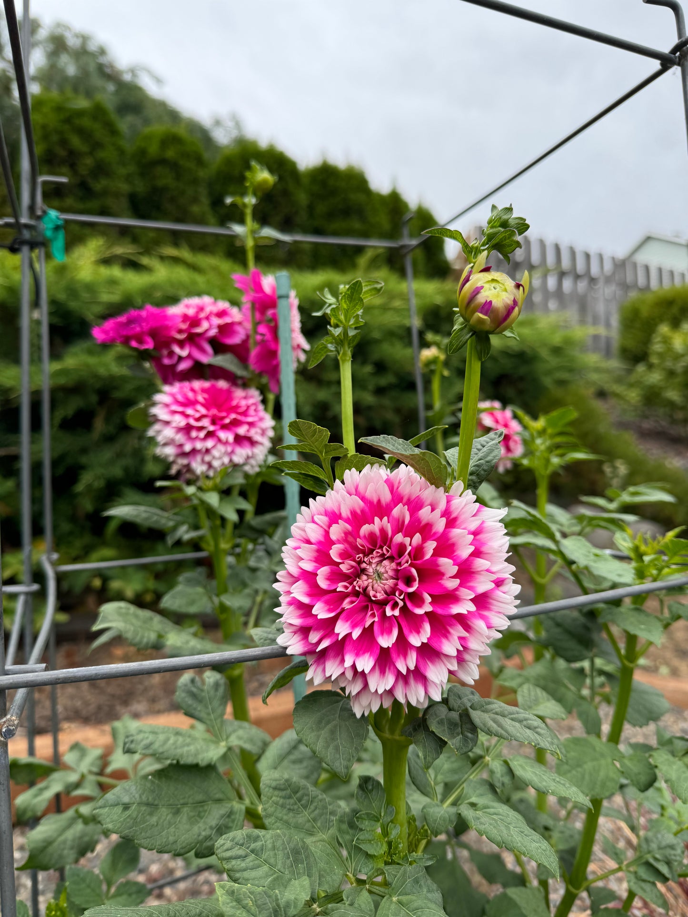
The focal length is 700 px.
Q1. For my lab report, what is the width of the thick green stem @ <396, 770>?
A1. 0.013 metres

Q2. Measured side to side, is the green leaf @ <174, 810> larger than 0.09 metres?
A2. nope

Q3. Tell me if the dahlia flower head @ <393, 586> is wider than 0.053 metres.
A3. yep

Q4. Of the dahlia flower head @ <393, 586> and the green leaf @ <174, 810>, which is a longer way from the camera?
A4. the green leaf

